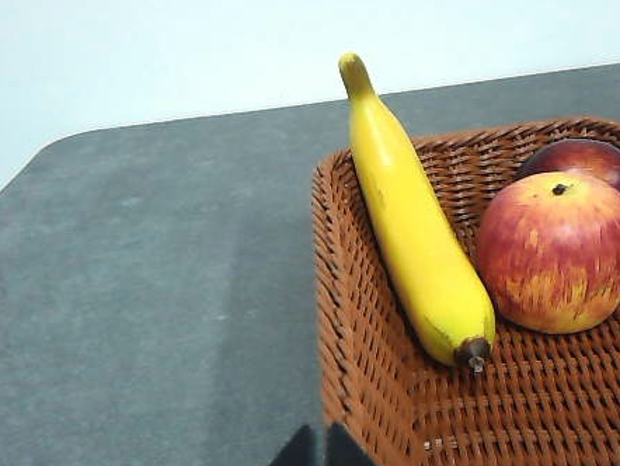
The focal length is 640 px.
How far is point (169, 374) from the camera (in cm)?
33.3
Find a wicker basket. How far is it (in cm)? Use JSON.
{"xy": [535, 430], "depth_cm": 26.4}
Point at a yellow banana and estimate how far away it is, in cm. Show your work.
Position in the image: (417, 226)
Opposite edges: (372, 225), (435, 193)
Size in the image = √((435 − 372)² + (225 − 193)²) = 71 px
Actual size ≈ 3.8 cm
Depth = focal length × actual size ÷ size in the image = 640 × 3.8 ÷ 71 = 34.3 cm
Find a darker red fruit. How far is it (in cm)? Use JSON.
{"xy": [582, 159], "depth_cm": 32.8}
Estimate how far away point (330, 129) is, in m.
0.634
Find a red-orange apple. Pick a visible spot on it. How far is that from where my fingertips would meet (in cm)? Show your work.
Where the fingertips would meet: at (327, 443), depth ≈ 12.3 cm
Red-orange apple: at (556, 250), depth ≈ 27.7 cm
Ahead = object depth − fingertip depth = 27.7 − 12.3 = 15.4 cm
Right of the fingertips ≈ 10.0 cm
Down from the fingertips ≈ -4.7 cm
Total distance = √(ahead² + right² + down²) = √(15.4² + 10.0² + (-4.7)²) = 19.0 cm
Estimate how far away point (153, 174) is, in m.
0.582
